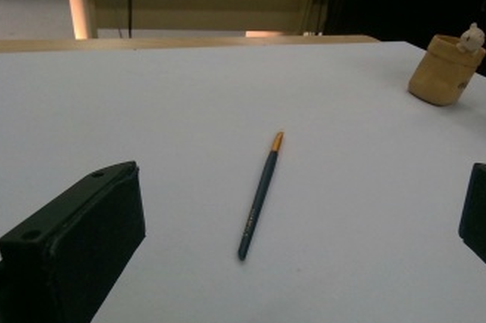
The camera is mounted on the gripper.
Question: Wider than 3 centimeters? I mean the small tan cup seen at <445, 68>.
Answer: Yes.

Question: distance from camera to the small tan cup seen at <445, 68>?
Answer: 415 millimeters.

